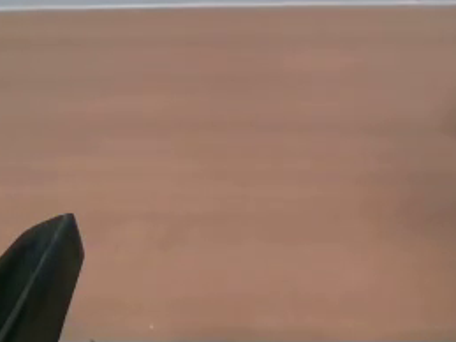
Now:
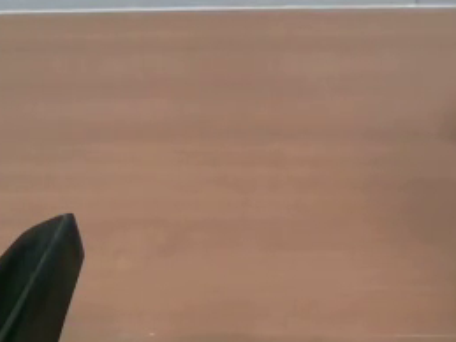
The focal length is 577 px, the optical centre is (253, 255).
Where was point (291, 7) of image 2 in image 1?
[291, 4]
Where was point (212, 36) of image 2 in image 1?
[212, 32]
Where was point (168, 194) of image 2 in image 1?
[167, 189]
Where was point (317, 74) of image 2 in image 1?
[317, 71]
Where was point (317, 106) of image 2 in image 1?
[317, 102]
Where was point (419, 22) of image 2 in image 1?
[420, 18]
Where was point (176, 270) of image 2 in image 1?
[176, 265]
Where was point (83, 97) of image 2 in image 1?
[83, 93]
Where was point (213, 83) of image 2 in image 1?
[213, 79]
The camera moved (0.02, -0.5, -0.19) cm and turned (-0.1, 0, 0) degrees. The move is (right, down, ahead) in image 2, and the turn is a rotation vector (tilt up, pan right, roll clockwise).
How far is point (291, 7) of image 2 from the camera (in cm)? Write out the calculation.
Match in image 1: (291, 4)
Lens distortion: small
Without the rotation = (291, 4) rotated by (0.1, 0, 0) degrees = (291, 3)
Shift in y = 3 - 7 = -4 px, too small to triangulate
Depth ≈ 83.8 cm
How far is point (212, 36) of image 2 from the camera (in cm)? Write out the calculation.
Match in image 1: (212, 32)
Lens distortion: small
Without the rotation = (212, 32) rotated by (0.1, 0, 0) degrees = (212, 31)
Shift in y = 31 - 36 = -5 px, too small to triangulate
Depth ≈ 77.2 cm
